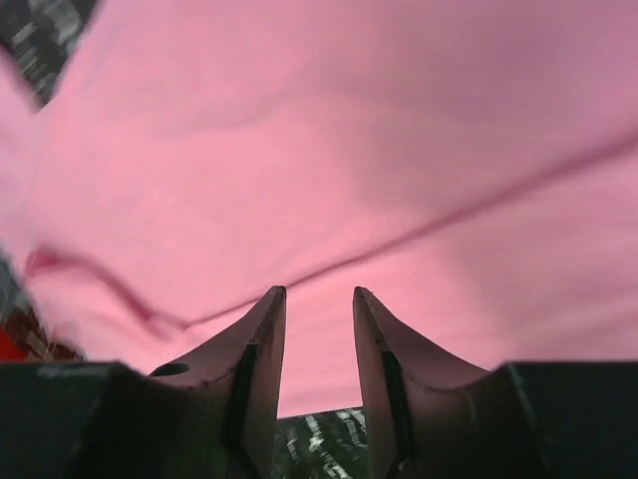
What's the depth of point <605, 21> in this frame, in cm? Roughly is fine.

Point <605, 21> sits about 16 centimetres away.

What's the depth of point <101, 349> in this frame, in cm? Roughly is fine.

Point <101, 349> sits about 46 centimetres away.

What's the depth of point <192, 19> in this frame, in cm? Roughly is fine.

Point <192, 19> sits about 23 centimetres away.

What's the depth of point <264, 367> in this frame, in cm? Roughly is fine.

Point <264, 367> sits about 9 centimetres away.

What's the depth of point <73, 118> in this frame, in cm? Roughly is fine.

Point <73, 118> sits about 31 centimetres away.

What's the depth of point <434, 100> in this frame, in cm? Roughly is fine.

Point <434, 100> sits about 20 centimetres away.

